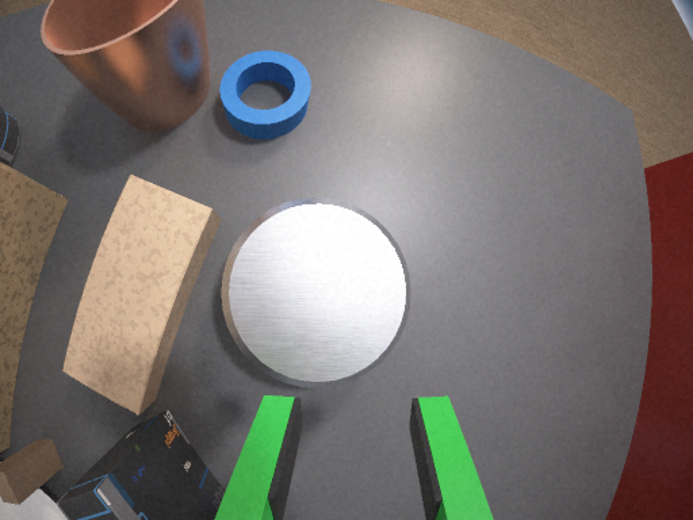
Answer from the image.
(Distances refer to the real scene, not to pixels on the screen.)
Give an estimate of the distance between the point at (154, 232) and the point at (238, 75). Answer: 9.4 cm
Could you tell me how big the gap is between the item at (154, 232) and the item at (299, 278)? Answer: 1.7 cm
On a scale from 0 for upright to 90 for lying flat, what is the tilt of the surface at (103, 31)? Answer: 4 degrees
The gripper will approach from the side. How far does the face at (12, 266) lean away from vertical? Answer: 0 degrees
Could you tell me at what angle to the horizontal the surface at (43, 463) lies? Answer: 90 degrees
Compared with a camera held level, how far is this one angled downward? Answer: 78 degrees
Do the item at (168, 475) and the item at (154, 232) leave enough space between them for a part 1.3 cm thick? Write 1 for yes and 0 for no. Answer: 0
